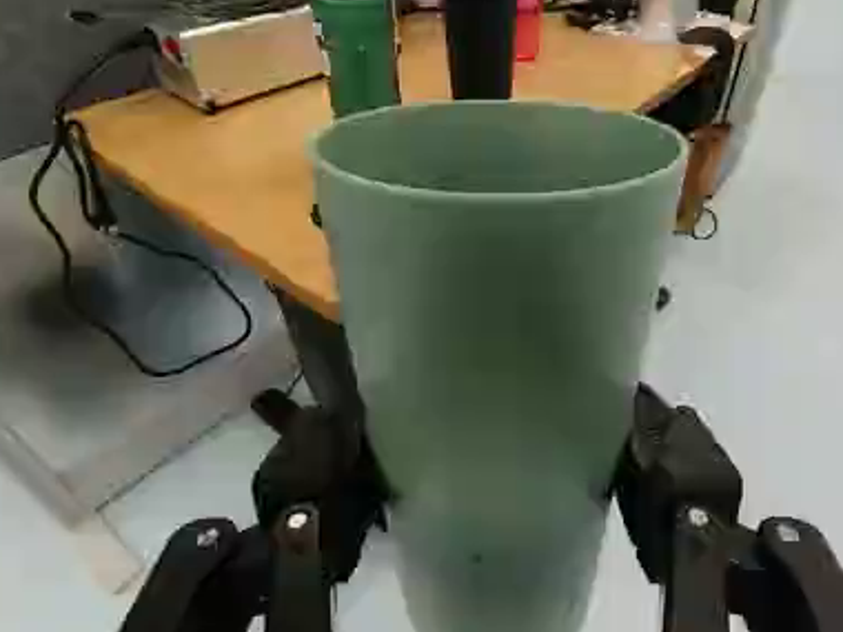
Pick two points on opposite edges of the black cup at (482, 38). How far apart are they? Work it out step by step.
Actual span ≈ 7.2 cm
Edges: (447, 38), (513, 38)
Span in the image = 513 − 447 = 66 px
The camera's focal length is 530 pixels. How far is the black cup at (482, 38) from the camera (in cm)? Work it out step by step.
Distance = focal length × actual span ÷ span in the image = 530 × 7.2 ÷ 66 = 57.8 cm
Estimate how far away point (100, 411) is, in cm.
91.5
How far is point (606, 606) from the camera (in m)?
0.81
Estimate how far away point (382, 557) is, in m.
0.87
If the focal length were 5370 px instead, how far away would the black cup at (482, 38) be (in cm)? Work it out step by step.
Distance = focal length × actual span ÷ span in the image = 5370 × 7.2 ÷ 66 = 585.8 cm
